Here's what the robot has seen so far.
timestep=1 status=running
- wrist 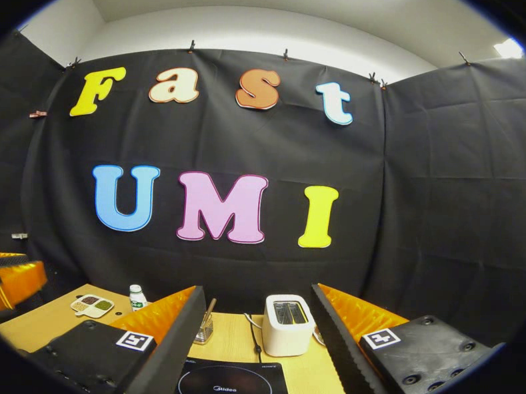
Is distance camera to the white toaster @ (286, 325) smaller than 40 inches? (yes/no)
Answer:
yes
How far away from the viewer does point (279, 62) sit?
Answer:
40 inches
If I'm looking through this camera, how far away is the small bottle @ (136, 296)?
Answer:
21 inches
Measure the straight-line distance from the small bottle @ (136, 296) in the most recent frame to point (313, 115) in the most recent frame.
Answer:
46 inches
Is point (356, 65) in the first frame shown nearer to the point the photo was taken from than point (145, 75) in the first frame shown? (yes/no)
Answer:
no
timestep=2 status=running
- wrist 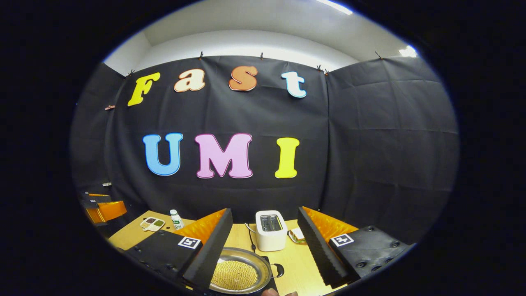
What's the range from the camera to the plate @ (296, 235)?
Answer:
20 inches
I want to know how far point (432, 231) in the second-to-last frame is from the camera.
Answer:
29 inches
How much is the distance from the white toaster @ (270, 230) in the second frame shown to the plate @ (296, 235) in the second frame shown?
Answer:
7 inches
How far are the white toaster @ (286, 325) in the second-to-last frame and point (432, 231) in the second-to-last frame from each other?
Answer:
31 inches
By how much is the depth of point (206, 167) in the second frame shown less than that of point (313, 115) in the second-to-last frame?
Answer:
8 inches
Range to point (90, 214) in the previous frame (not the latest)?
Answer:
30 inches
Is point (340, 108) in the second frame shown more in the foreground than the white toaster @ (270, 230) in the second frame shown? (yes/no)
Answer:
no
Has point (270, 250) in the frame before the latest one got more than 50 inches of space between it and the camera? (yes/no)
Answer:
no
